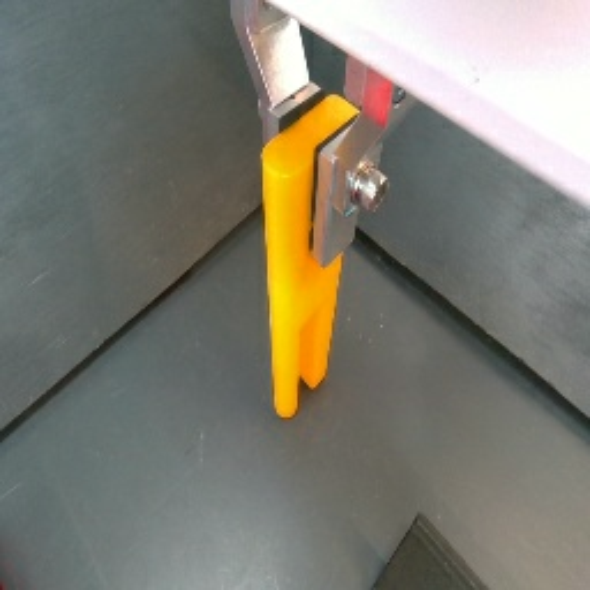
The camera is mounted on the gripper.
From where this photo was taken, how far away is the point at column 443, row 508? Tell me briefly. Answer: Along the camera's viewing axis, the point at column 443, row 508 is 21 cm out.
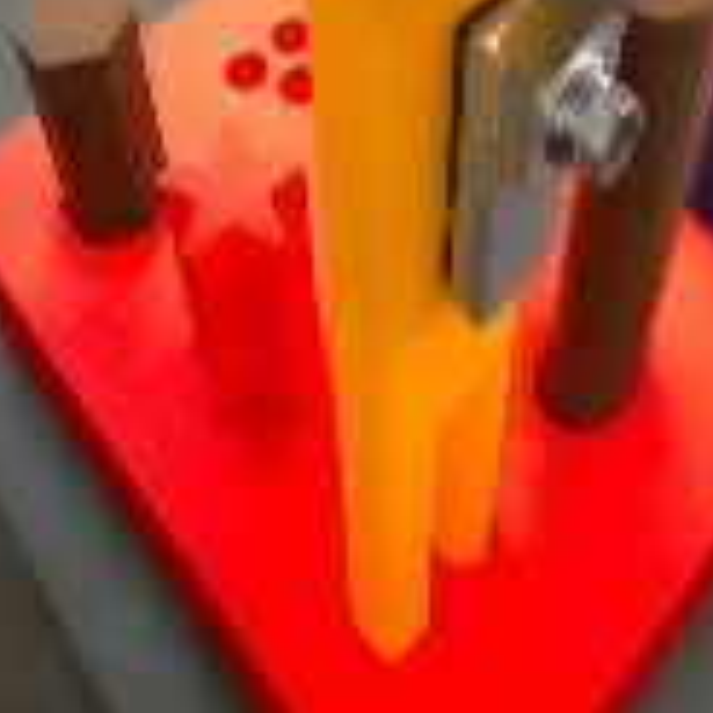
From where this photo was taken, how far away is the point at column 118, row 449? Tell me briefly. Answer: Along the camera's viewing axis, the point at column 118, row 449 is 25 cm out.
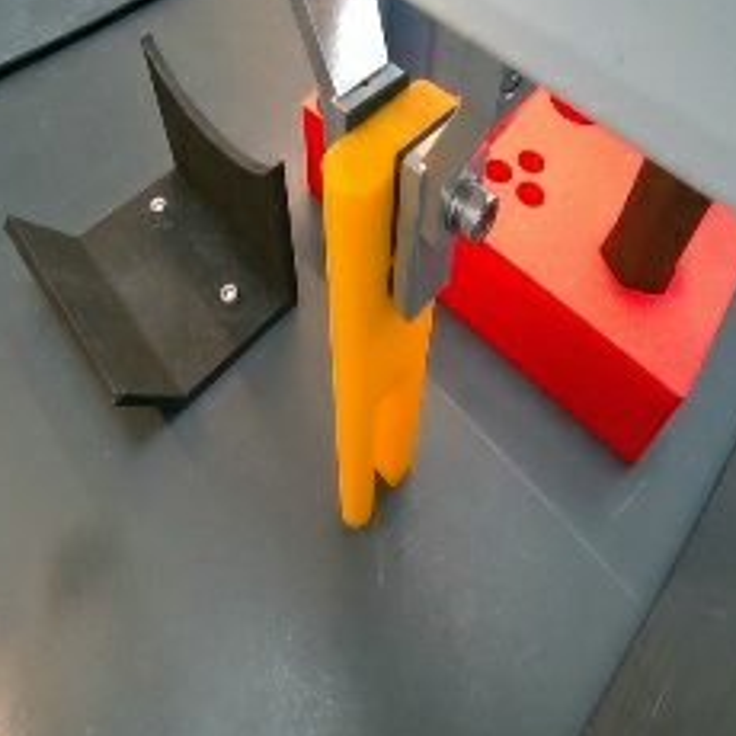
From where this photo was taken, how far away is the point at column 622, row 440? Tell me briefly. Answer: Along the camera's viewing axis, the point at column 622, row 440 is 25 cm out.
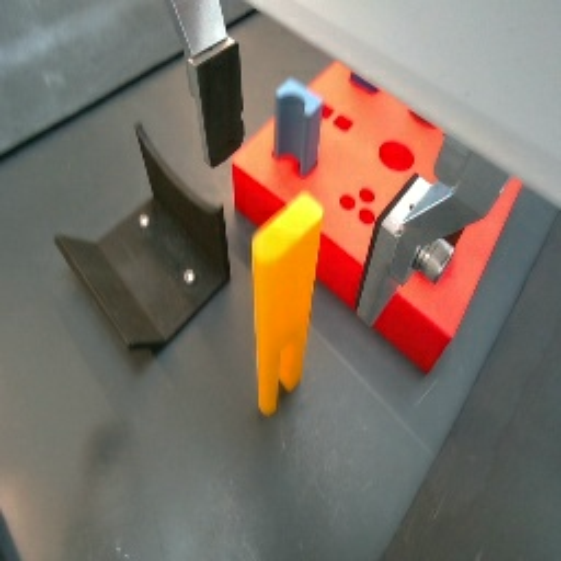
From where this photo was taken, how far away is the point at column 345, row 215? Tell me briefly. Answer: Along the camera's viewing axis, the point at column 345, row 215 is 31 cm out.
